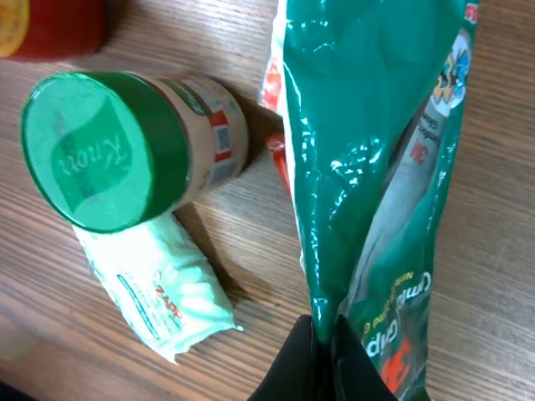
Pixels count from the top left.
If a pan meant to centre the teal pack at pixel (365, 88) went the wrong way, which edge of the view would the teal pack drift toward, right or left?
Right
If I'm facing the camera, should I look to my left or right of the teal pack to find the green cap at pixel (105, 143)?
Right
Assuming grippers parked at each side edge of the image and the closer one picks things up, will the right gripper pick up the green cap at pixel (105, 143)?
No
